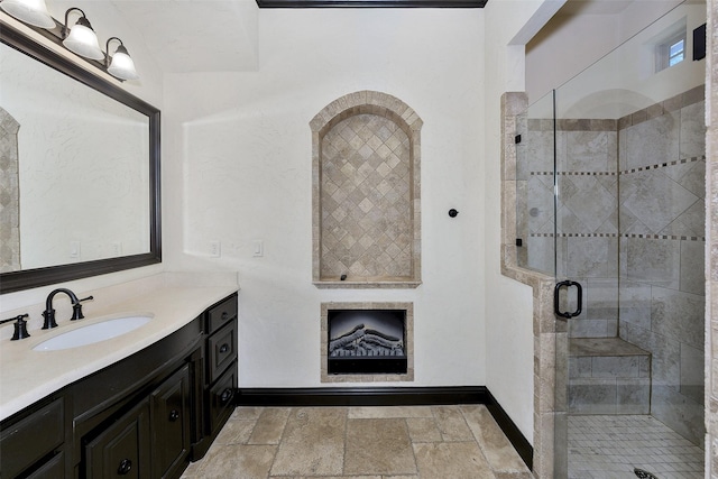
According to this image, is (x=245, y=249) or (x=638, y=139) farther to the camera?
(x=245, y=249)

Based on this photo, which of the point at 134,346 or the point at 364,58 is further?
the point at 364,58

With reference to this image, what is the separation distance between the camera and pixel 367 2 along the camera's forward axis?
2404 mm

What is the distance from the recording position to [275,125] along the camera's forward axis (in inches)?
95.6

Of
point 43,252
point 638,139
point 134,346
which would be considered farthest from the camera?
point 638,139

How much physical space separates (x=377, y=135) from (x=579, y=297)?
1.85 metres

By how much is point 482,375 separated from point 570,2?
3.10 metres

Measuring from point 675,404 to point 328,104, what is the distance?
291cm

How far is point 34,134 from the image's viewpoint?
1.48 m

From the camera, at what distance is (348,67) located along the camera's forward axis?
7.99 ft

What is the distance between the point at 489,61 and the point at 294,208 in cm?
182

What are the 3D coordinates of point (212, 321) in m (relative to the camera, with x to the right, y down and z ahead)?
(-0.93, 0.52, 2.01)

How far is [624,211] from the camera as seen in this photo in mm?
1908

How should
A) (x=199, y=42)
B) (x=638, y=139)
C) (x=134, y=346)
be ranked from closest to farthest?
(x=134, y=346), (x=638, y=139), (x=199, y=42)

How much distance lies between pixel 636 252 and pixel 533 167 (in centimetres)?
79

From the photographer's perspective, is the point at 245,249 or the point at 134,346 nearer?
the point at 134,346

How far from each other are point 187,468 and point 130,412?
2.55ft

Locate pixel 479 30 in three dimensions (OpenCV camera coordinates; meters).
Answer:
(0.93, -1.60, 2.43)

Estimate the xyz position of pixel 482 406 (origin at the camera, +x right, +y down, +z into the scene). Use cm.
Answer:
(94, 127, 240)

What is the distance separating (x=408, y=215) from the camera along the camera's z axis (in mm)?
2682

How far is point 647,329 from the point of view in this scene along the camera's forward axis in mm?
1912

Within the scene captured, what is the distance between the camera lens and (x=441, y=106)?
7.97ft

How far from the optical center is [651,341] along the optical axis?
6.26ft
